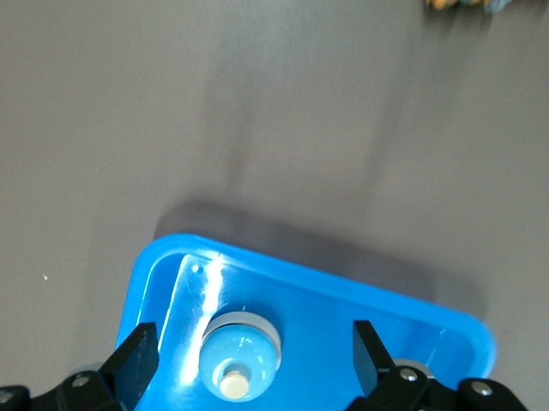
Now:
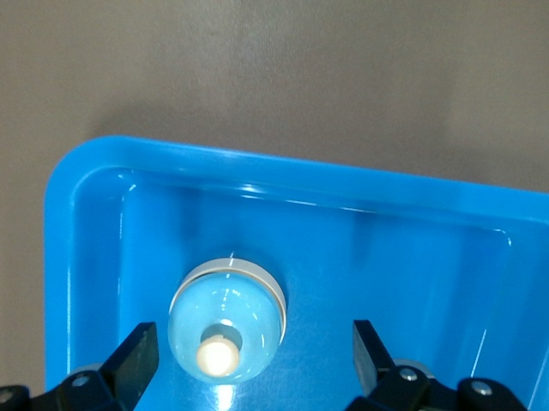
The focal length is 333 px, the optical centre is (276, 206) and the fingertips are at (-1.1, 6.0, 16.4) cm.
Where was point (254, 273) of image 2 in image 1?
[261, 325]
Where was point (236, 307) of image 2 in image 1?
[247, 351]
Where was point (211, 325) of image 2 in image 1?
[231, 364]
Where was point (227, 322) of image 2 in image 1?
[242, 361]
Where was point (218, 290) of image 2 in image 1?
[236, 338]
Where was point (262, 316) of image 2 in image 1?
[264, 357]
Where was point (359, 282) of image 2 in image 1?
[334, 338]
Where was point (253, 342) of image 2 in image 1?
[258, 375]
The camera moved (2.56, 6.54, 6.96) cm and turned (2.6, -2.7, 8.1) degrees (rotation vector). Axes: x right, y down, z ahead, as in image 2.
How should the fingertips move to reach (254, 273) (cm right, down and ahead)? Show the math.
Match in image 1: (261, 325)
Lens distortion: small
With the camera's turn undone = (261, 325) rotated by (-2.6, 2.7, -8.1) degrees = (295, 342)
Shift in y = 342 - 273 = 69 px
Pixels from centre = 342 - 206 = 136 px
Depth = (focal length × move down - pixels from centre × move ahead) / shift = (333 × 6.54 - 136 × 6.96) / 69 = (2177.82 - 946.56) / 69 = 1231.26 / 69 = 17.8 cm
Right of the camera = (x - centre x) × depth / focal length = (254 - 276) × 17.8 / 333 = -1.2 cm
Down from the camera = (y - centre y) × depth / focal length = (273 - 206) × 17.8 / 333 = 3.6 cm
From the fingertips = (right, down, depth) - fingertips = (-1.2, 3.6, 17.8) - (-1.1, 6.0, 16.4) = (-0.1, -2.4, 1.4) cm
Between the fingers? no
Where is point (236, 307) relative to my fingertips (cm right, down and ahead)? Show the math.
Match in image 1: (247, 351)
Lens distortion: small
With the camera's turn undone = (247, 351) rotated by (-2.6, 2.7, -8.1) degrees = (284, 371)
Shift in y = 371 - 307 = 64 px
Pixels from centre = 371 - 206 = 165 px
Depth = (focal length × move down - pixels from centre × move ahead) / shift = (333 × 6.54 - 165 × 6.96) / 64 = (2177.82 - 1148.4) / 64 = 1029.42 / 64 = 16.1 cm
Right of the camera = (x - centre x) × depth / focal length = (236 - 276) × 16.1 / 333 = -1.9 cm
Down from the camera = (y - centre y) × depth / focal length = (307 - 206) × 16.1 / 333 = 4.9 cm
From the fingertips = (right, down, depth) - fingertips = (-1.9, 4.9, 16.1) - (-1.1, 6.0, 16.4) = (-0.8, -1.1, -0.3) cm
Between the fingers? maybe
